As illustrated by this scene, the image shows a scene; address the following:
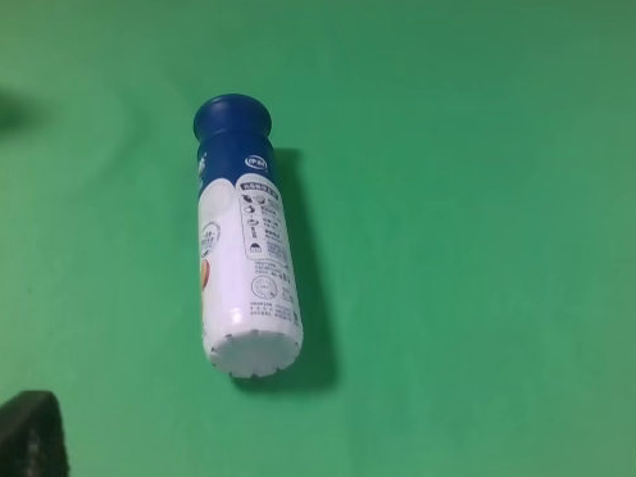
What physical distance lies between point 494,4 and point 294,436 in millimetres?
412

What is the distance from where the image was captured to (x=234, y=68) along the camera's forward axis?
1.884ft

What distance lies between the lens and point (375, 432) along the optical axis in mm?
381

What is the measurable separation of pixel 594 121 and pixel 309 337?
0.268 m

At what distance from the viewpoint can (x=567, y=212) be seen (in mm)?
482

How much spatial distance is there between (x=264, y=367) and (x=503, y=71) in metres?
0.314

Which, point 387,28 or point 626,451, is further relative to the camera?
point 387,28

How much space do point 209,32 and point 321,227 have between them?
219 mm

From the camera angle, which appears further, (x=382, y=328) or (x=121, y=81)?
(x=121, y=81)

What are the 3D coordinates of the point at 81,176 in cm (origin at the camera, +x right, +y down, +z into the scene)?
(-15.0, -4.0, 49.9)

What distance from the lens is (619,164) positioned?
20.13 inches

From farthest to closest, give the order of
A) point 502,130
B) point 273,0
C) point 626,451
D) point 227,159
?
point 273,0
point 502,130
point 227,159
point 626,451

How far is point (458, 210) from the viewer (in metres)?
0.482

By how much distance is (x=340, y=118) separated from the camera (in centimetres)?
53.9

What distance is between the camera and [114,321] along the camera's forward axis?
42.6 centimetres

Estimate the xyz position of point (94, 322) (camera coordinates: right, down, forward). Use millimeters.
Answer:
(-120, 45, 425)

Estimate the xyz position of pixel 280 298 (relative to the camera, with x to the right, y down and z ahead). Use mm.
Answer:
(-18, 29, 377)

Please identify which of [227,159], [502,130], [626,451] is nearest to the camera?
[626,451]

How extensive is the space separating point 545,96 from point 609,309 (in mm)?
188

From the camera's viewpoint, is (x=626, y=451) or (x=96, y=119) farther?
(x=96, y=119)

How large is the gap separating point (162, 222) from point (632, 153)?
0.310 metres

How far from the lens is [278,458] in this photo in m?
0.372

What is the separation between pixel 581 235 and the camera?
0.469 metres
